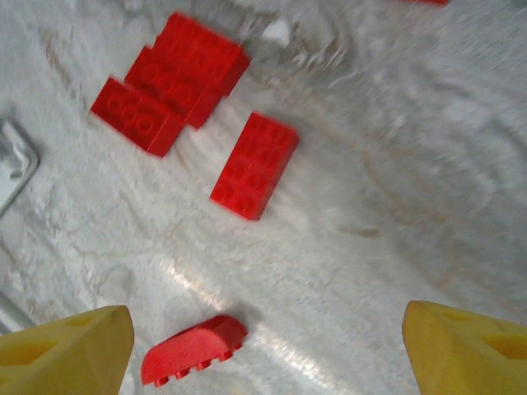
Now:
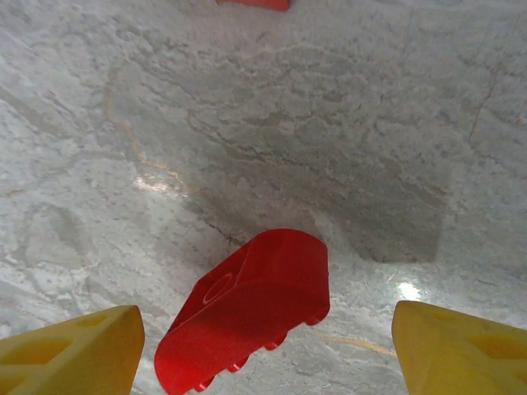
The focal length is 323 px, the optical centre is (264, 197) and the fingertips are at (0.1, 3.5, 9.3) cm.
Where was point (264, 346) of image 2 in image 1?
[196, 366]
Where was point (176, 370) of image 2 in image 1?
[151, 366]
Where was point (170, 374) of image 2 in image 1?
[148, 367]
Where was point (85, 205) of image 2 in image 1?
[142, 272]
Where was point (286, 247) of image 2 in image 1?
[224, 323]
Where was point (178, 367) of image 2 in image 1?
[153, 364]
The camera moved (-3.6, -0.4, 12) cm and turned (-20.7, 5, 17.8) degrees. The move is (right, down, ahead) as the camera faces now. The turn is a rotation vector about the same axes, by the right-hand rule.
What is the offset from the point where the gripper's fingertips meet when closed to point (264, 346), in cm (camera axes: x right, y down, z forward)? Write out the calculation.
In image 1: (196, 366)
Lens distortion: small
With the camera's turn undone = (196, 366) rotated by (20.7, -5, -17.8) degrees = (209, 254)
Disparity in y = 254 - 346 = -92 px
Pixels from centre = 254 - 197 = 57 px
Depth = (focal length · move down - pixels from centre · move ahead) / disparity = (323 · (-0.4) - 57 · 12) / (-92) = (-129.2 - 684) / (-92) = -813.2 / (-92) = 8.8 cm
Right of the camera = (x - centre x) · depth / focal length = (264 - 264) · 8.8 / 323 = 0.0 cm
Down from the camera = (y - centre y) · depth / focal length = (346 - 197) · 8.8 / 323 = 4.1 cm
From the fingertips = (right, down, depth) - fingertips = (0.0, 4.1, 8.8) - (0.1, 3.5, 9.3) = (-0.1, 0.6, -0.5) cm
Would the fingertips close on that exact spot? yes
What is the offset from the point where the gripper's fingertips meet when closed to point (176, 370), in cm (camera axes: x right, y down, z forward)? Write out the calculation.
In image 1: (151, 366)
Lens distortion: small
With the camera's turn undone = (151, 366) rotated by (20.7, -5, -17.8) degrees = (170, 267)
Disparity in y = 267 - 370 = -103 px
Pixels from centre = 267 - 197 = 70 px
Depth = (focal length · move down - pixels from centre · move ahead) / disparity = (323 · (-0.4) - 70 · 12) / (-103) = (-129.2 - 840) / (-103) = -969.2 / (-103) = 9.4 cm
Right of the camera = (x - centre x) · depth / focal length = (176 - 264) · 9.4 / 323 = -2.6 cm
Down from the camera = (y - centre y) · depth / focal length = (370 - 197) · 9.4 / 323 = 5.0 cm
From the fingertips = (right, down, depth) - fingertips = (-2.6, 5.0, 9.4) - (0.1, 3.5, 9.3) = (-2.7, 1.5, 0.1) cm
Would the fingertips close on that exact spot? maybe
